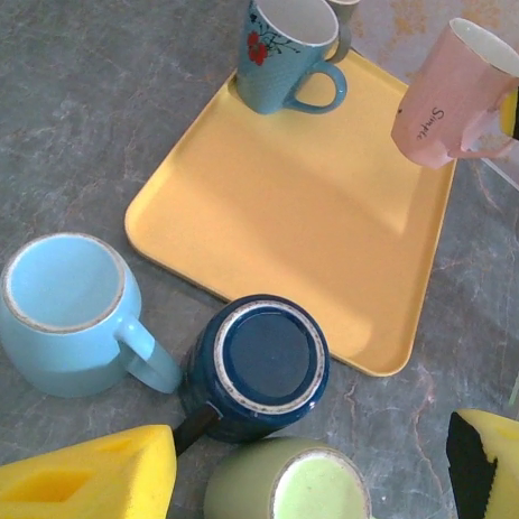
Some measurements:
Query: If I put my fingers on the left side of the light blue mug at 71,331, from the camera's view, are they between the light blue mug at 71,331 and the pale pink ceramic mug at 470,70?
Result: No.
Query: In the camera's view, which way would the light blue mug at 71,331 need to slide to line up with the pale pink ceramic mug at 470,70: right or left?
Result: Right.
